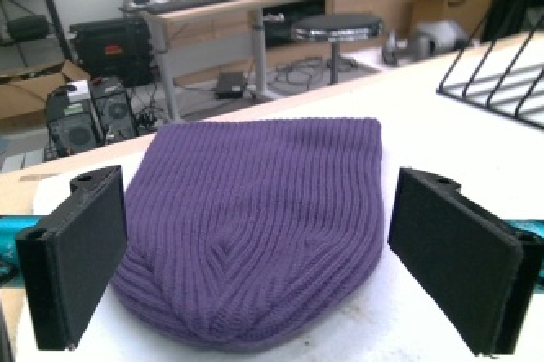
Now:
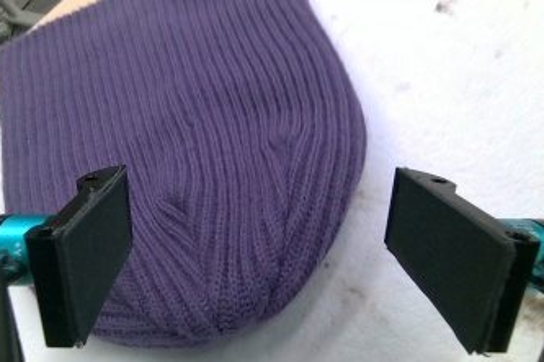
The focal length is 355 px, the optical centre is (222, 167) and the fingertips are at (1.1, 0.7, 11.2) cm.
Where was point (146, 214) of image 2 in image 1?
[201, 248]
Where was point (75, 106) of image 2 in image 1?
[192, 172]
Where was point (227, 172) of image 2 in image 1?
[268, 245]
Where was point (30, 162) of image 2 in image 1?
[147, 190]
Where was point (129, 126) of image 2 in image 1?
[219, 196]
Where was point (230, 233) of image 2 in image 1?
[249, 277]
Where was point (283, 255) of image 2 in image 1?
[276, 302]
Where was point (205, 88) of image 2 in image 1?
[279, 194]
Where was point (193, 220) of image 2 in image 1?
[229, 260]
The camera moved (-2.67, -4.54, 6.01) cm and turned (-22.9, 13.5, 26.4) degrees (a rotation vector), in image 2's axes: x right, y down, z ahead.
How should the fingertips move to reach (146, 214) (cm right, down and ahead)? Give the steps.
Match in image 1: (201, 248)
Lens distortion: small
Without the rotation = (201, 248) rotated by (22.9, -13.5, -26.4) degrees = (124, 129)
Parallax in y = 129 - 214 = -85 px
Pixels from centre = 129 - 167 = -38 px
Depth = (focal length × move down - pixels from centre × move ahead) / parallax = (355 × (-4.54) - (-38) × 6.01) / (-85) = (-1611.7 - (-228.38)) / (-85) = -1383.32 / (-85) = 16.3 cm
Right of the camera = (x - centre x) × depth / focal length = (146 - 222) × 16.3 / 355 = -3.5 cm
Down from the camera = (y - centre y) × depth / focal length = (214 - 167) × 16.3 / 355 = 2.2 cm
From the fingertips = (right, down, depth) - fingertips = (-3.5, 2.2, 16.3) - (1.1, 0.7, 11.2) = (-4.6, 1.5, 5.1) cm
Would the fingertips close on that exact spot? no
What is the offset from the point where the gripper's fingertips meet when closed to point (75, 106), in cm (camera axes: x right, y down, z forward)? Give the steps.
Match in image 1: (192, 172)
Lens distortion: small
Without the rotation = (192, 172) rotated by (22.9, -13.5, -26.4) degrees = (72, 60)
Parallax in y = 60 - 106 = -46 px
Pixels from centre = 60 - 167 = -107 px
Depth = (focal length × move down - pixels from centre × move ahead) / parallax = (355 × (-4.54) - (-107) × 6.01) / (-46) = (-1611.7 - (-643.07)) / (-46) = -968.63 / (-46) = 21.1 cm
Right of the camera = (x - centre x) × depth / focal length = (75 - 222) × 21.1 / 355 = -8.7 cm
Down from the camera = (y - centre y) × depth / focal length = (106 - 167) × 21.1 / 355 = -3.6 cm
From the fingertips = (right, down, depth) - fingertips = (-8.7, -3.6, 21.1) - (1.1, 0.7, 11.2) = (-9.8, -4.3, 9.9) cm
Would the fingertips close on that exact spot? no
